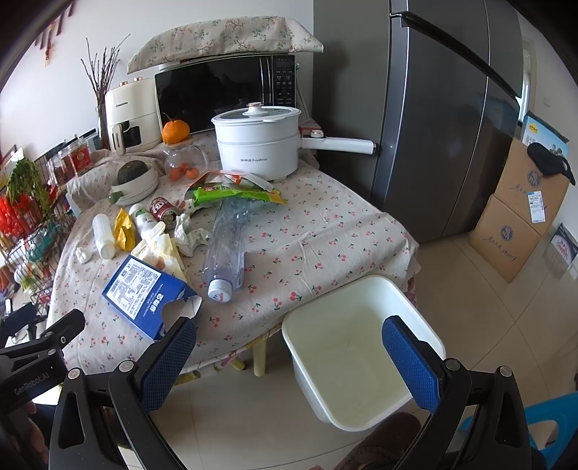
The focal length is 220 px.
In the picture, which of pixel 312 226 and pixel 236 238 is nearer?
pixel 236 238

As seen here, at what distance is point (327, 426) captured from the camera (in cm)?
40.7

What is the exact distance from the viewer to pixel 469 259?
30.87 inches

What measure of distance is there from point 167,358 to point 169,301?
204 millimetres

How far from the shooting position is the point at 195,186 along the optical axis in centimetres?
41.1

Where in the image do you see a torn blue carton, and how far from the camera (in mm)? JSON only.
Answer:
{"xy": [146, 295], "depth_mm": 259}

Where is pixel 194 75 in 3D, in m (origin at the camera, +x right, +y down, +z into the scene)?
(-0.291, -0.541, 0.461)

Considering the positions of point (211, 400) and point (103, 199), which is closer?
point (211, 400)

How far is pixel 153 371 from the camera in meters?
0.06

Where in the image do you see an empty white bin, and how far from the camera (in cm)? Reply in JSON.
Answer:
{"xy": [352, 349], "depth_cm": 49.5}

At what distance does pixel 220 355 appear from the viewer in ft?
0.98

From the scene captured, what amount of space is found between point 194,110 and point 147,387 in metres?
0.74

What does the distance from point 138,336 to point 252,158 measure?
43.9 centimetres

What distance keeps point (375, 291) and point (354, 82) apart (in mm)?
632

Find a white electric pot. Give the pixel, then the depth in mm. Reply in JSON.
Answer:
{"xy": [258, 143], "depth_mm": 464}

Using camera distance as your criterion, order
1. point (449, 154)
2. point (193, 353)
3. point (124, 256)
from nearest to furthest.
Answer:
point (193, 353), point (124, 256), point (449, 154)

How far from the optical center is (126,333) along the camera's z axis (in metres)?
0.25

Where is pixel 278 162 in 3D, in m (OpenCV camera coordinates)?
(-0.030, -0.226, 0.518)

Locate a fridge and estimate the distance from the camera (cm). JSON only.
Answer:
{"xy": [433, 108], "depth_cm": 40.7}

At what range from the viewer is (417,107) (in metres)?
0.40

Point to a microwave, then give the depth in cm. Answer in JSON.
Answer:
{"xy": [224, 94], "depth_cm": 54.1}

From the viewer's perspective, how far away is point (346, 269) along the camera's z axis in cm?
34.4

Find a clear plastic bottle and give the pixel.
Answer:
(227, 246)
